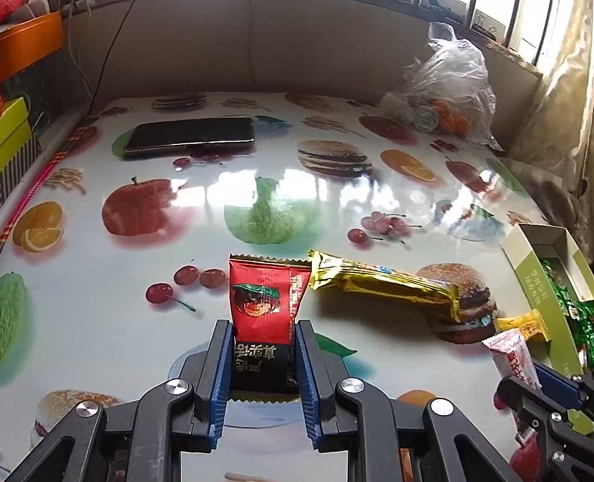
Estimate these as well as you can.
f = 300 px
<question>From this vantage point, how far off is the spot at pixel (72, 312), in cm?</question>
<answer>17.2 centimetres or so.</answer>
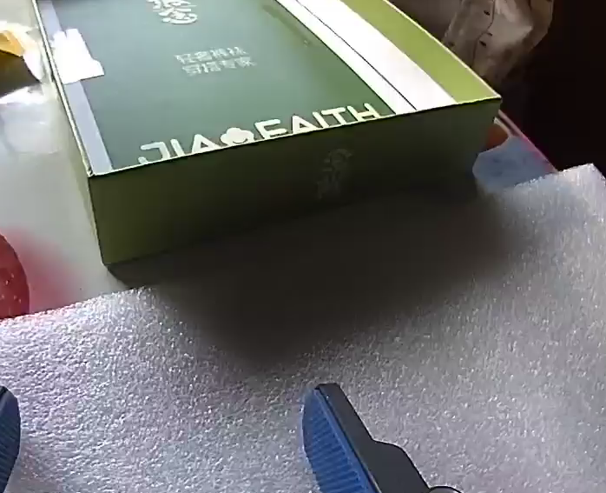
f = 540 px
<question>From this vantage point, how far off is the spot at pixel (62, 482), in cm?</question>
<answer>10.3 centimetres or so.</answer>
